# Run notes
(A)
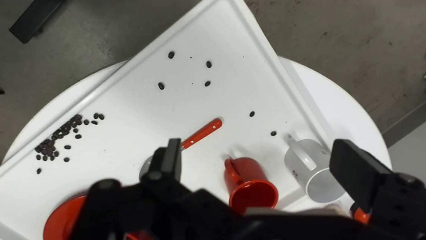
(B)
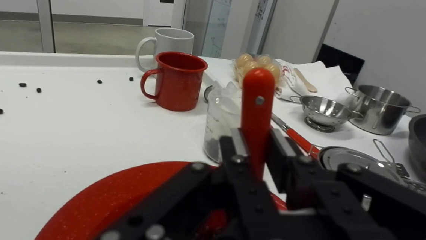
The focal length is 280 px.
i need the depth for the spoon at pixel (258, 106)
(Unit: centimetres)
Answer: roughly 15.9 centimeters
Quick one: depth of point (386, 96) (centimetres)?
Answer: roughly 54.8 centimeters
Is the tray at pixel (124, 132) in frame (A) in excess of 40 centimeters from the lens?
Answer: yes
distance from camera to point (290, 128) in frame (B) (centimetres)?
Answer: roughly 48.3 centimeters
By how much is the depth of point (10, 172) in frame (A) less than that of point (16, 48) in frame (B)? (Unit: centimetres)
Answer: 161.3 centimeters
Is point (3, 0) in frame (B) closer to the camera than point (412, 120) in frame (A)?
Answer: no
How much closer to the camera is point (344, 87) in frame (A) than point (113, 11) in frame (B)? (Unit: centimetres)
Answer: 144.9 centimeters
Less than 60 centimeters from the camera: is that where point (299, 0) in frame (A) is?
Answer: no
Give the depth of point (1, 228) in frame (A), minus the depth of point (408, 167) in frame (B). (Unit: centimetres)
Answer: 10.6 centimeters
